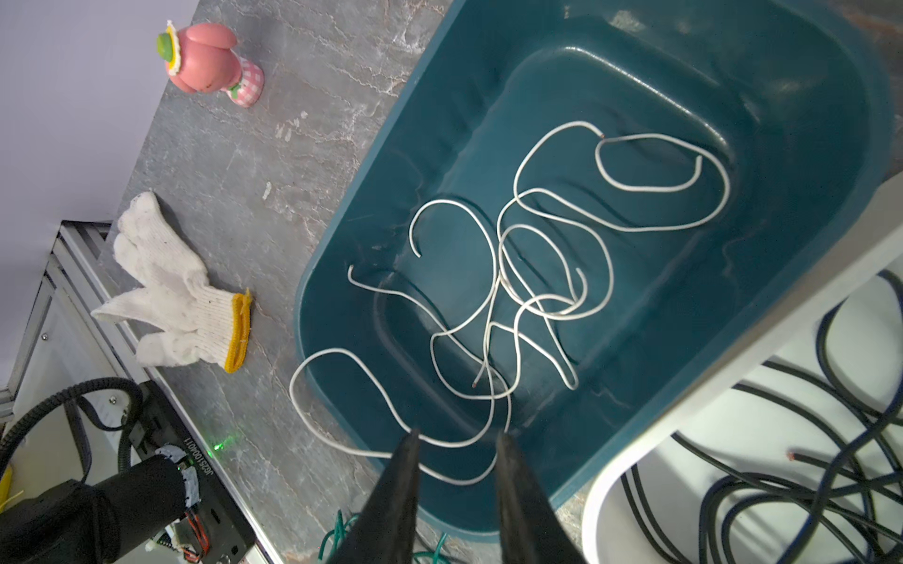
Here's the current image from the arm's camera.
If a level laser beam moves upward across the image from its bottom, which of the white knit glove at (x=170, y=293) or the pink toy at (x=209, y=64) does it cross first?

the white knit glove

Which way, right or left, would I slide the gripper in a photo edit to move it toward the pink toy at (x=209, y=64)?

left

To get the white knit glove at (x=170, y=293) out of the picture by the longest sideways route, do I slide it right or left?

right

